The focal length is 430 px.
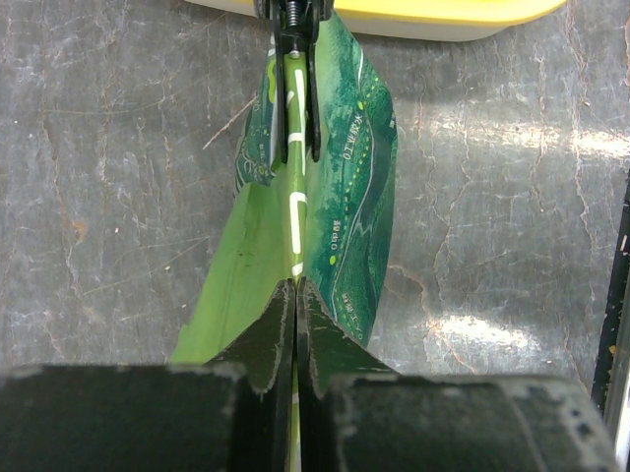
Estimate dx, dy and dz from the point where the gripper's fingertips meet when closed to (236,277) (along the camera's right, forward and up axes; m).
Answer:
(-0.031, 0.052, -0.001)

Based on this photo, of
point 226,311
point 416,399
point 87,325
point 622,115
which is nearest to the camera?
point 416,399

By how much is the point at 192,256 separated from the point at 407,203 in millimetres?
184

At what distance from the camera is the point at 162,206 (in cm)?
36.3

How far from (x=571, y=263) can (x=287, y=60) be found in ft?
0.930

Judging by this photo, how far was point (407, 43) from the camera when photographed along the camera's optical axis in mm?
344

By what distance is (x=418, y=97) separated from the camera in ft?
1.123

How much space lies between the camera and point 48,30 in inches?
14.89

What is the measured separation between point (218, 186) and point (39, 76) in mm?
200

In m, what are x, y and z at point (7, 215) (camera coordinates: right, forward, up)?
(-0.283, 0.379, 0.019)

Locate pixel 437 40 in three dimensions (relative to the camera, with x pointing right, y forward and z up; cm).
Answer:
(9.8, 34.1, 15.6)

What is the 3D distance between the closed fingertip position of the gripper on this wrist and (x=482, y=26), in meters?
0.215

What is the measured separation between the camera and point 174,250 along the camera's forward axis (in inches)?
14.23

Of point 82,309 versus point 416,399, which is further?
point 82,309

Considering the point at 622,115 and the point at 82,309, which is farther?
the point at 82,309

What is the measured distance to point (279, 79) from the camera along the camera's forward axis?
15.0cm

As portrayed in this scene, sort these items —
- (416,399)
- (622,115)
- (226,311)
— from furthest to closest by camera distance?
(622,115) > (226,311) > (416,399)

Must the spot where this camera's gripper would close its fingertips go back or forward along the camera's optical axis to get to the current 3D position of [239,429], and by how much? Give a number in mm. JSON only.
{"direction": "back", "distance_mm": 109}

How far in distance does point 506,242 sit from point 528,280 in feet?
0.110

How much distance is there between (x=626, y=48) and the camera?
32.7cm

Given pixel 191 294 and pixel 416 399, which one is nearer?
pixel 416 399

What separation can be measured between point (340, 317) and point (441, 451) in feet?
0.628

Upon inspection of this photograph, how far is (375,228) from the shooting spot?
256 millimetres

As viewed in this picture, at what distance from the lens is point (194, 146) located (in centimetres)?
36.1

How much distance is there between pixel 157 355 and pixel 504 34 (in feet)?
1.271

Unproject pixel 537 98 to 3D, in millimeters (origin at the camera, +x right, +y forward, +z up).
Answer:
(173, 333, 107)

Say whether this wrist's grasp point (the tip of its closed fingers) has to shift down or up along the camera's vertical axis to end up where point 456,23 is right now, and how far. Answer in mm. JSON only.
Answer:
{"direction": "up", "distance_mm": 149}
